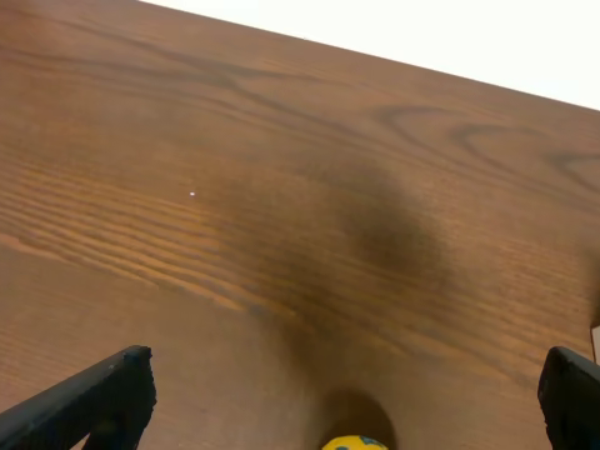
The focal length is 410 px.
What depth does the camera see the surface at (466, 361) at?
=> 312 millimetres
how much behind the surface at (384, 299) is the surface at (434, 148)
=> 83 millimetres
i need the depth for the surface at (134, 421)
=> 92 millimetres
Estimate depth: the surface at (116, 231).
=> 367 millimetres
